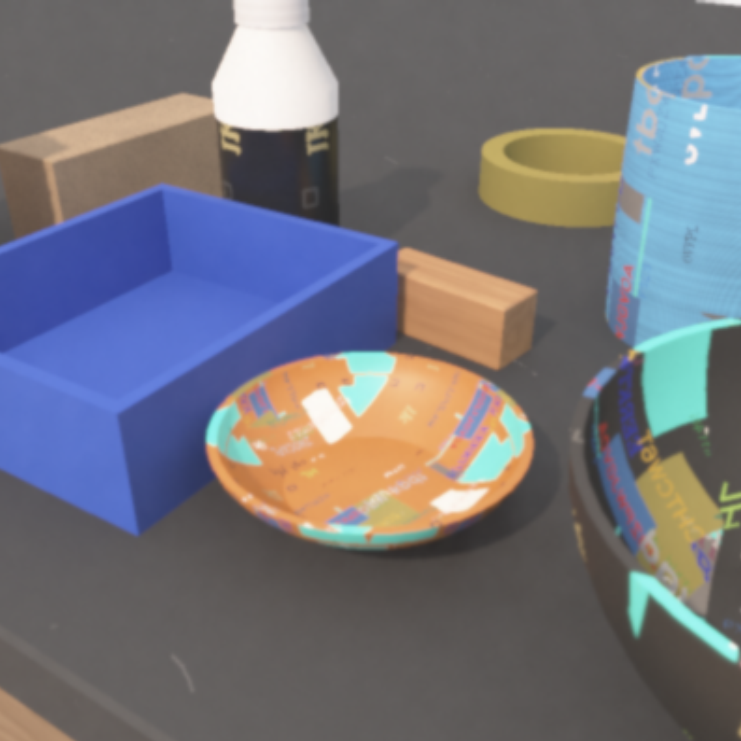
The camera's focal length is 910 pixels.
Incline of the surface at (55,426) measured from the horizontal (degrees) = 90
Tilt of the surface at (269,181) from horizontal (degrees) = 90
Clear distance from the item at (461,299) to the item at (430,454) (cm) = 4.8
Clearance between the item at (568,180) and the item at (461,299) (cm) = 12.4
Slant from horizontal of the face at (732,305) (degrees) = 87
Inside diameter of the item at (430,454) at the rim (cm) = 9.1
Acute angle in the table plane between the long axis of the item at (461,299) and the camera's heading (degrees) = 50
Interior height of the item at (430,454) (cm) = 2.0
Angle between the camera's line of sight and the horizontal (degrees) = 30
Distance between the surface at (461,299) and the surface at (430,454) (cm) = 8.2
